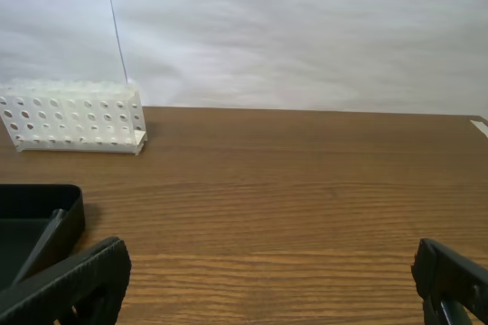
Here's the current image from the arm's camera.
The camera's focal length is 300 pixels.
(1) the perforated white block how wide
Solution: 0.103 meters.
